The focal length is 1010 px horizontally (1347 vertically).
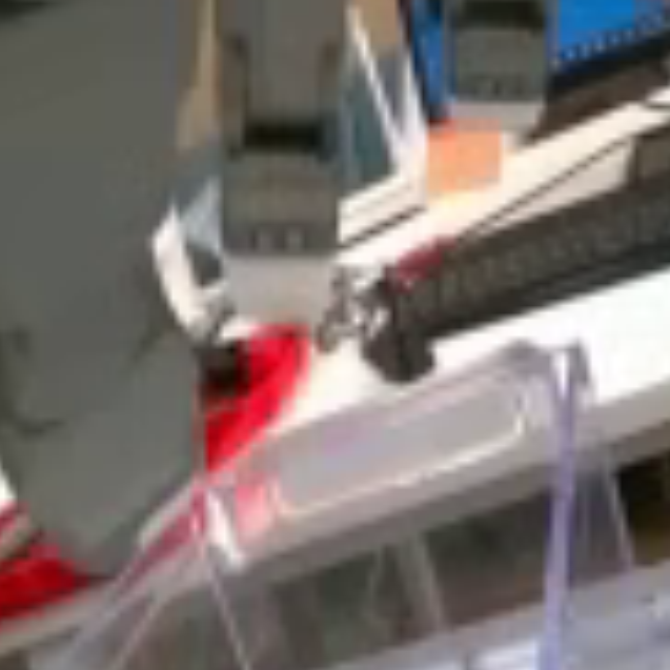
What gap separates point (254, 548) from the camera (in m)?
0.264

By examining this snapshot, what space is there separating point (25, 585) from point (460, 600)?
0.452 meters

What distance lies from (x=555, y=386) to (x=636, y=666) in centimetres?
5.2

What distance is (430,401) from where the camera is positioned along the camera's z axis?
238 millimetres

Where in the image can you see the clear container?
(541, 658)

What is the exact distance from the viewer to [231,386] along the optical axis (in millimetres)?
822

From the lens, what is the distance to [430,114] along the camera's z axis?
3.064 feet

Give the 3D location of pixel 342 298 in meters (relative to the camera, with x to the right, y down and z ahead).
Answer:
(0.009, -0.027, 0.947)

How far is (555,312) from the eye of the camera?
69.2 cm

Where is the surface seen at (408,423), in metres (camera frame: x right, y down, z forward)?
(0.018, 0.016, 0.242)

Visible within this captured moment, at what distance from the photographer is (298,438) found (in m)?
0.254

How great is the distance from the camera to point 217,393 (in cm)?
83.0

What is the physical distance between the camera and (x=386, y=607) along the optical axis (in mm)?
260
